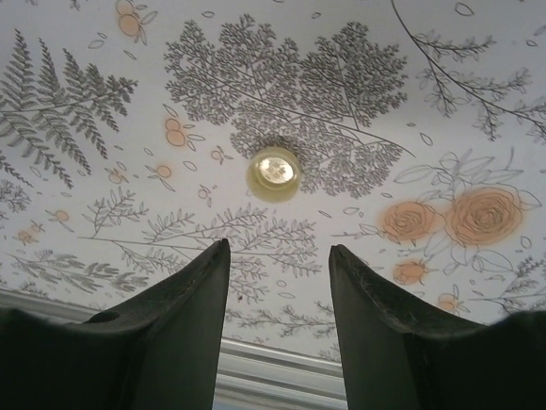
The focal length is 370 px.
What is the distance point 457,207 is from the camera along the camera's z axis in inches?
8.02

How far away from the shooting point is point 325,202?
21.6cm

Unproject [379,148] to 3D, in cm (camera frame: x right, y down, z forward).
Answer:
(5.6, -3.0, 19.4)

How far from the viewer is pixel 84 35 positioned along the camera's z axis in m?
0.189

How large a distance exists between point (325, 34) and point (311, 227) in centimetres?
10.9

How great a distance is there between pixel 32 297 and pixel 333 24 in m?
0.309

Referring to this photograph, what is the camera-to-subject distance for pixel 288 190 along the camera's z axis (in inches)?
8.04

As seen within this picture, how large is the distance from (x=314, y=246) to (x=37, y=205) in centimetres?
18.9

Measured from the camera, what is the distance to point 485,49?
162mm

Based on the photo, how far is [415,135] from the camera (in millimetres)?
187

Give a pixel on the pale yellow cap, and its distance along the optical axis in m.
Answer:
(274, 173), 0.203 m

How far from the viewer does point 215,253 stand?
0.129 meters

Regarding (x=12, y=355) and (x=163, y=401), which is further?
(x=163, y=401)

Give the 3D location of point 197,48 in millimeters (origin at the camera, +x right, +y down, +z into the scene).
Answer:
(-37, -77, 183)

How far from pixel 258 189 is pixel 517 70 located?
0.137m

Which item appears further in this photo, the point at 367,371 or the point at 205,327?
the point at 205,327

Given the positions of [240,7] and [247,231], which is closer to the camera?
[240,7]

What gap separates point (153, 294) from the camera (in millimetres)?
92
